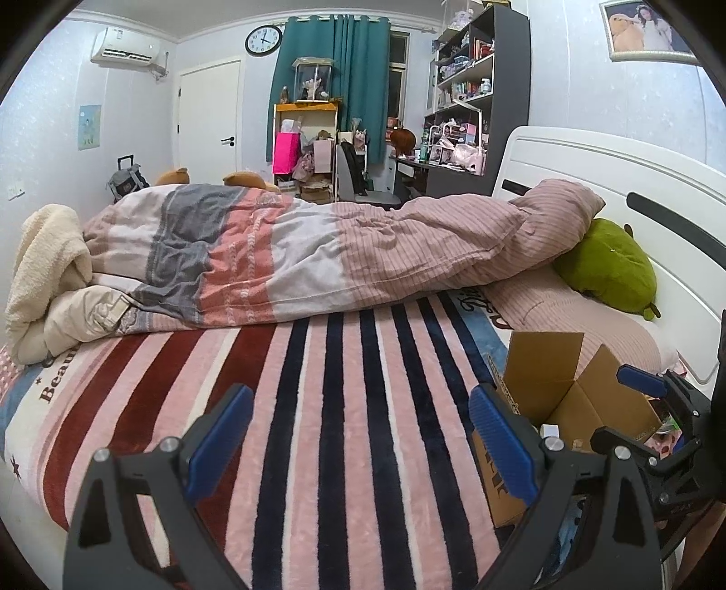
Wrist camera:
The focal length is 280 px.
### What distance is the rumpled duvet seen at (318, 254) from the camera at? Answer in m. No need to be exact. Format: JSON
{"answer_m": 0.57}

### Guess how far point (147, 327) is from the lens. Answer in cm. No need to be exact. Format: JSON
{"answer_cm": 46}

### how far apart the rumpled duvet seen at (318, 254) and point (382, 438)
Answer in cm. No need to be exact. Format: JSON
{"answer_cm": 38}

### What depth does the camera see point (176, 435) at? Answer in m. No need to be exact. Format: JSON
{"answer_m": 0.30}

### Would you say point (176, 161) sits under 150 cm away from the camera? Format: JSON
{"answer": false}

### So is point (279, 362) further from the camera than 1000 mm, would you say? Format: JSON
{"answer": false}

